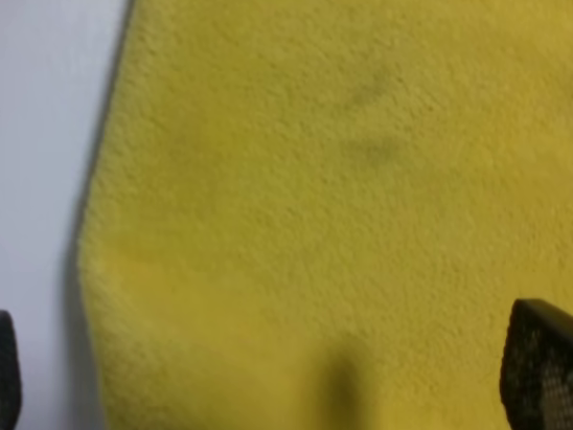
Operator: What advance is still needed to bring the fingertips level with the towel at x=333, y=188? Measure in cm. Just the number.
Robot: 4.2
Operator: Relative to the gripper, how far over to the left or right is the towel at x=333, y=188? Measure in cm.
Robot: right by 1.9
